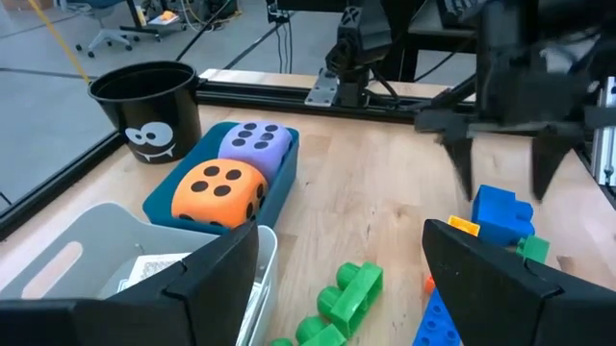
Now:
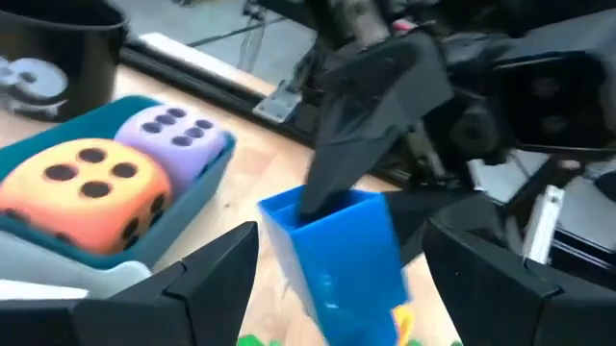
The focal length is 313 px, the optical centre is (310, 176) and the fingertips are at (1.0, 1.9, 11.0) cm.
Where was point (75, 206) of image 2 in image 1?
[214, 204]
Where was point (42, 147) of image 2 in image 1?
[183, 174]
